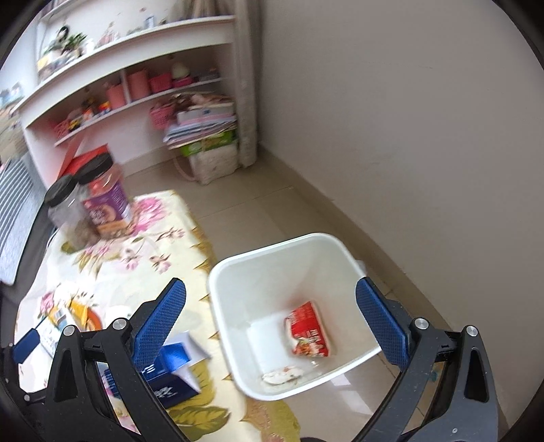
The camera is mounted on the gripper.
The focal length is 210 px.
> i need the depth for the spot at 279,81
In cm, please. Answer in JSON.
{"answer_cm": 69.7}
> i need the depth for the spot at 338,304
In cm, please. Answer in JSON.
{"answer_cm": 37.8}
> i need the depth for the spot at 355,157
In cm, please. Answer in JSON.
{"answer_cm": 53.4}
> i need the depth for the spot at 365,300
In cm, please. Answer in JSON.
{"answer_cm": 9.1}
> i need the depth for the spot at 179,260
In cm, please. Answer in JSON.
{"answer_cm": 33.4}
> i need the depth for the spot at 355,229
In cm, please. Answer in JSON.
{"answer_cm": 62.7}
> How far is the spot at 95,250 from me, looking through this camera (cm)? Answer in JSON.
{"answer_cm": 34.0}
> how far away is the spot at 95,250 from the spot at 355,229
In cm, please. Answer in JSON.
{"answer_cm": 71.9}
